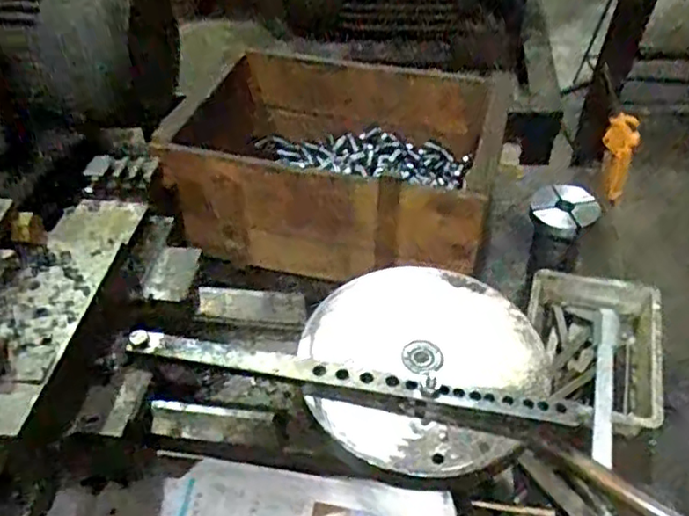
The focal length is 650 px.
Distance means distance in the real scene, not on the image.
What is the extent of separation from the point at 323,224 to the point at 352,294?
183mm

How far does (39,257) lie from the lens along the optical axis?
0.499 metres

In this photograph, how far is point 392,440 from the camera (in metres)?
0.451

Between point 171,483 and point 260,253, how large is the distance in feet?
0.936

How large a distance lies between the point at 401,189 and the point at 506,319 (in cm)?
15.6

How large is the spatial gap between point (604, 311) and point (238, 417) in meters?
0.404

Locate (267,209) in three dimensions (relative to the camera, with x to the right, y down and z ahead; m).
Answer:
(-0.082, -0.052, 0.698)

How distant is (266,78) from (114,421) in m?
0.465

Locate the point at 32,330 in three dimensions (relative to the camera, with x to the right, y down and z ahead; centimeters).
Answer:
(-21.9, 5.0, 45.5)

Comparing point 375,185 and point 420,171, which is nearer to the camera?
point 375,185

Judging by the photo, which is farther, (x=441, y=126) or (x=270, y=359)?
(x=441, y=126)

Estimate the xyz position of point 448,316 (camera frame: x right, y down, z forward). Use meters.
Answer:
(0.084, 0.047, 0.529)

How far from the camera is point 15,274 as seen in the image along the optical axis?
1.609 feet

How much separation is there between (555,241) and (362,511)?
1.184ft

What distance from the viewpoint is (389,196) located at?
627 millimetres

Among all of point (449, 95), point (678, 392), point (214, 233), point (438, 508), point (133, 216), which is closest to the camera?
point (438, 508)

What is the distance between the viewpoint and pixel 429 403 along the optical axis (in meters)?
0.462

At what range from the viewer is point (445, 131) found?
0.818 metres

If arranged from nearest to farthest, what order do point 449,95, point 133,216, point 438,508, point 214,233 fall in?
point 438,508 < point 133,216 < point 214,233 < point 449,95

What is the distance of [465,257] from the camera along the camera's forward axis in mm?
661

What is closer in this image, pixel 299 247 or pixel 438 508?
pixel 438 508

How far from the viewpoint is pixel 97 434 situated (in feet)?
1.509

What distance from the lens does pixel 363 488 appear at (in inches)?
21.15
